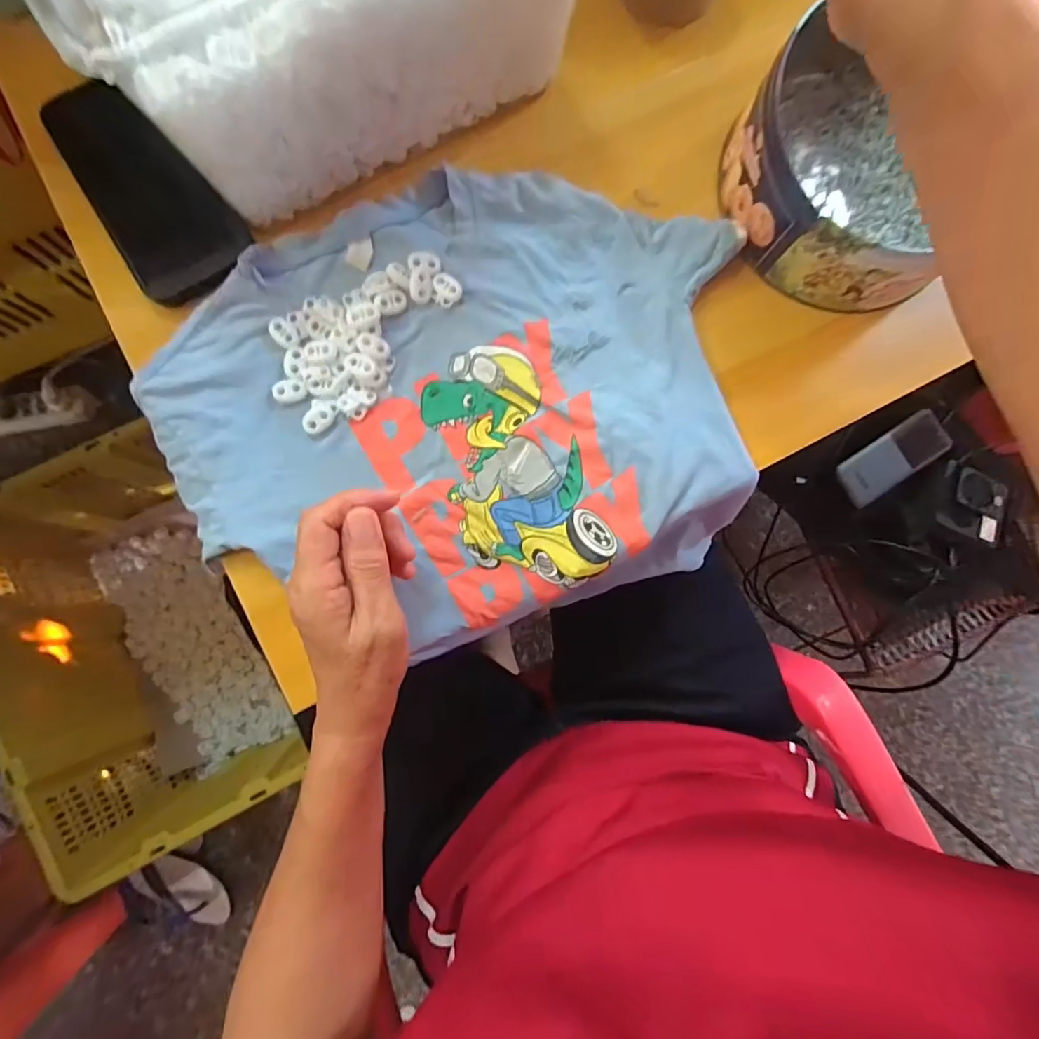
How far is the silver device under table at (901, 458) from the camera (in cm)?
54.2
